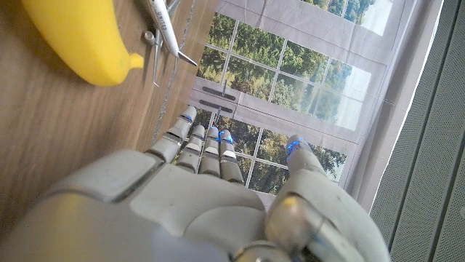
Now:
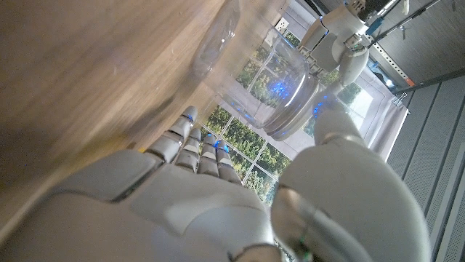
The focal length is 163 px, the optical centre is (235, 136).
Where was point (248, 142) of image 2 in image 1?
[263, 47]
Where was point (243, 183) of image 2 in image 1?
[271, 97]
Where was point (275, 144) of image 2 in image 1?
[296, 39]
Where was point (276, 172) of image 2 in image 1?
[306, 72]
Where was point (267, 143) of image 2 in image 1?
[287, 41]
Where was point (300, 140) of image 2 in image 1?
[326, 24]
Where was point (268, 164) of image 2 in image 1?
[294, 67]
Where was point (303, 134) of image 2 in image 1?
[327, 15]
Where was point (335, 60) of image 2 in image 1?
out of view
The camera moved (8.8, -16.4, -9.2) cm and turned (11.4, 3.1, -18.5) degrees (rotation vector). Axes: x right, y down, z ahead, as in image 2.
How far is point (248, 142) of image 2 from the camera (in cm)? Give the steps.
Match in image 1: (263, 47)
Lens distortion: small, but non-square pixels can throw off triangulation
Depth ≈ 76.5 cm
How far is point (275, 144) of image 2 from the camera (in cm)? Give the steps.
Match in image 1: (296, 39)
Lens distortion: small, but non-square pixels can throw off triangulation
Depth ≈ 78.7 cm
